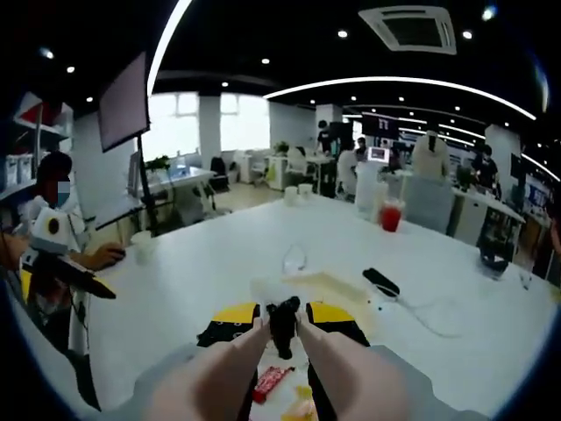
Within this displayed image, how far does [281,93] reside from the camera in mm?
4451

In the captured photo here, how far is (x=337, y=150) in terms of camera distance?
12.188ft

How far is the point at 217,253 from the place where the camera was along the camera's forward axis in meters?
0.537

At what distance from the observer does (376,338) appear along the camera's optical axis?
0.261 metres

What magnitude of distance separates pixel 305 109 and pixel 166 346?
743.9cm

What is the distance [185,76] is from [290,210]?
159.42 inches

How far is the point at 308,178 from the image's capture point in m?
4.095

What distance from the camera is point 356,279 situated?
0.430 meters

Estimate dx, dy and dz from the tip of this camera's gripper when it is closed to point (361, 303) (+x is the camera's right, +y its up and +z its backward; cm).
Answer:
(14.9, -12.3, -20.2)

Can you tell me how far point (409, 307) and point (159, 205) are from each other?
4027 mm

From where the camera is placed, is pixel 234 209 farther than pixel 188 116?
No

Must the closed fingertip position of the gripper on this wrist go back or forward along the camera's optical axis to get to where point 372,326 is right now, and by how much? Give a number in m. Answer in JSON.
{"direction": "forward", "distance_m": 0.163}

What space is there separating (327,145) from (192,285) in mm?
4309

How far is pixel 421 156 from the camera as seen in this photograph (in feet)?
5.246

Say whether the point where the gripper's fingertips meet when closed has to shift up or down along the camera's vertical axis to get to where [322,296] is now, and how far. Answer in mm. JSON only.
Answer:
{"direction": "down", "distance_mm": 119}

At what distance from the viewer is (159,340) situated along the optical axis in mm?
237

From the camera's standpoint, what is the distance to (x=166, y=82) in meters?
2.805

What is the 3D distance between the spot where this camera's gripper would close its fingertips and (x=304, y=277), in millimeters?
289

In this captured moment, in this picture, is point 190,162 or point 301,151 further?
point 190,162

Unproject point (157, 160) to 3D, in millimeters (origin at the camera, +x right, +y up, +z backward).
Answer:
(-1913, 865, -2232)

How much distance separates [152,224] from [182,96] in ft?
14.790

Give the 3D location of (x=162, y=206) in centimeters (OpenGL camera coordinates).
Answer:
(-250.3, 22.2, -323.8)

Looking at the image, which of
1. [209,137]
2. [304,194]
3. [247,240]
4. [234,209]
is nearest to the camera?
[247,240]

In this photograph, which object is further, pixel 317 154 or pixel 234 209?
pixel 317 154

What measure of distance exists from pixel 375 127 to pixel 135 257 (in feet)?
9.782

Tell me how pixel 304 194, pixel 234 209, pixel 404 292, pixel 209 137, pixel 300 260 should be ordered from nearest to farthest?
pixel 404 292, pixel 300 260, pixel 304 194, pixel 234 209, pixel 209 137

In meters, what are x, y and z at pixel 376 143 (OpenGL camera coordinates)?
(1.472, 1.177, -2.526)
